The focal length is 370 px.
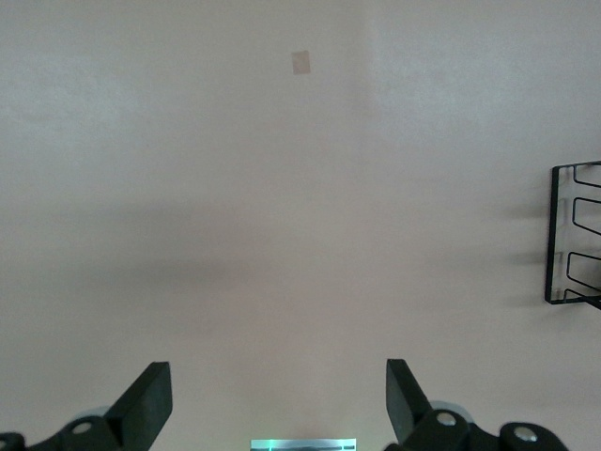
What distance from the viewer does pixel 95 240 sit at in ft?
1.871

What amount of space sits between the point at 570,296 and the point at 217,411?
633 mm

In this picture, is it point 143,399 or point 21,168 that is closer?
point 143,399

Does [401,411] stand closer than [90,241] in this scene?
Yes

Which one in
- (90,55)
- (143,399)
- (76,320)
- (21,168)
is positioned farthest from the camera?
(76,320)

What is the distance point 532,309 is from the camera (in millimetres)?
603

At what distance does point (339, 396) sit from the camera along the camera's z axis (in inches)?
25.17

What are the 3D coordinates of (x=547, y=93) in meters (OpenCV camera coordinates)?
(0.354, -0.198, 0.524)

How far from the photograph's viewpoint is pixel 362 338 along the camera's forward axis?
0.614 meters

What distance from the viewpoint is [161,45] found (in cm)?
50.6

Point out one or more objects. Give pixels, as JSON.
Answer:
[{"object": "wire rack", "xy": [573, 236]}]

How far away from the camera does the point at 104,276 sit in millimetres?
585

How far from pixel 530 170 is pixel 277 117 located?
390 millimetres

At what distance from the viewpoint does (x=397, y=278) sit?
0.589 meters

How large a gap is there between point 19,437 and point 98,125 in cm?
52.9

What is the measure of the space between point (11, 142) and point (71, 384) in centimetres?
41.2

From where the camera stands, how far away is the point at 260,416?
25.51 inches

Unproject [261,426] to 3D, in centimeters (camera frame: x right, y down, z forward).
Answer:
(-7.6, 35.4, 65.3)
